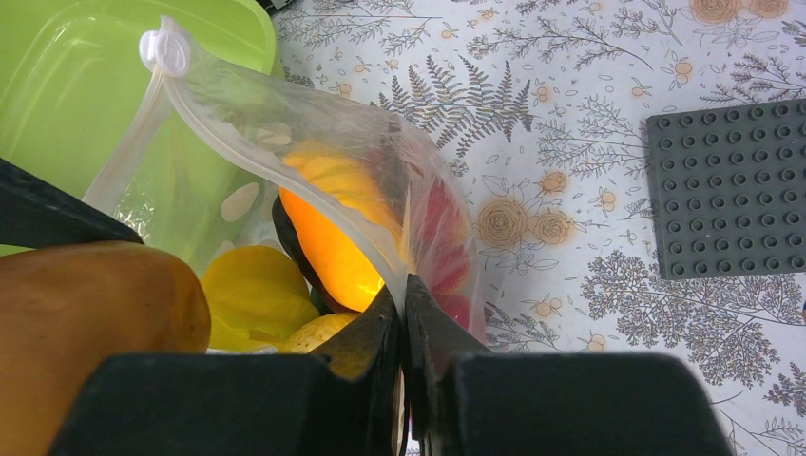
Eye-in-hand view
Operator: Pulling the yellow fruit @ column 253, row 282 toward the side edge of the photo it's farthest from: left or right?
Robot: right
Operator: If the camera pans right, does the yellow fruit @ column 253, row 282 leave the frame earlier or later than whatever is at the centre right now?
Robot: earlier
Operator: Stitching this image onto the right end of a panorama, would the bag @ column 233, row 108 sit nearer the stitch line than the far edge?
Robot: yes
